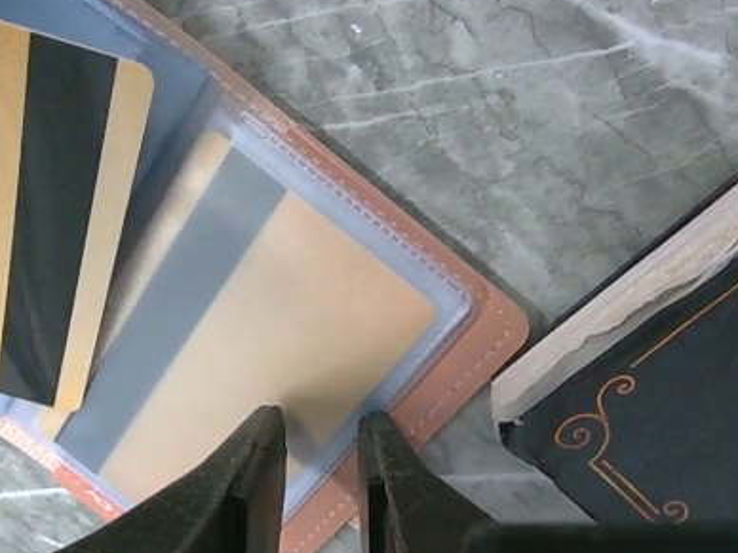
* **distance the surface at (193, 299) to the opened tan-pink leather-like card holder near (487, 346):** 2 inches.
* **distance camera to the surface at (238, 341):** 6 inches.
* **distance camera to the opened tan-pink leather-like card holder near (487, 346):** 6 inches.
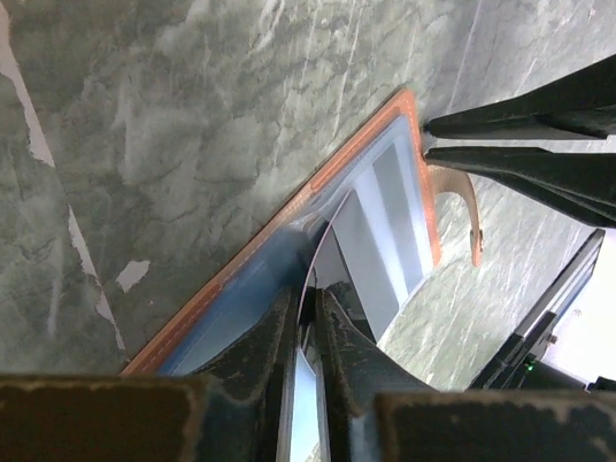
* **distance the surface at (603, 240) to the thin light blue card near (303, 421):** 25 inches.
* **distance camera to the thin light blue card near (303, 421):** 7 inches.
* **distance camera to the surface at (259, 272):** 6 inches.
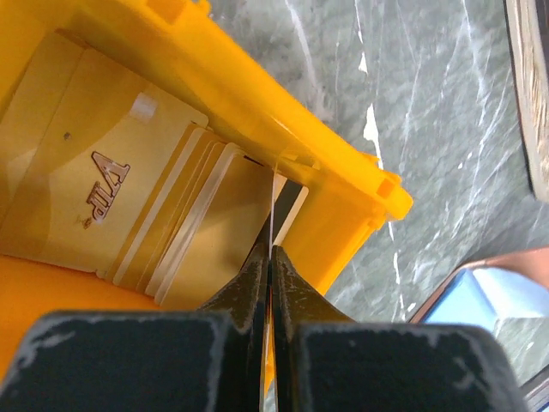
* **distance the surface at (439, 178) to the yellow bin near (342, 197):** 5 inches.
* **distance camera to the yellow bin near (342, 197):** 6 inches.
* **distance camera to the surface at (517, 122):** 10 inches.
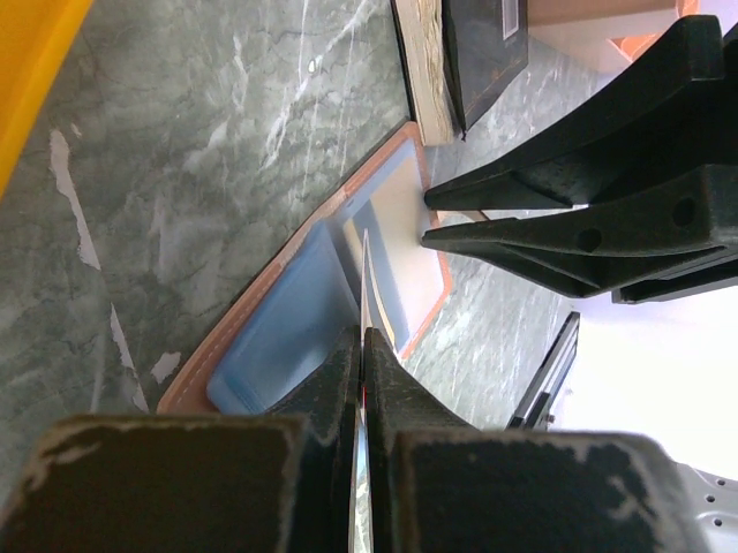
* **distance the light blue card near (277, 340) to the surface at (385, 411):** 3 inches.
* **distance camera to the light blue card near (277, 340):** 6 inches.
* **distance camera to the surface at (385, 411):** 3 inches.
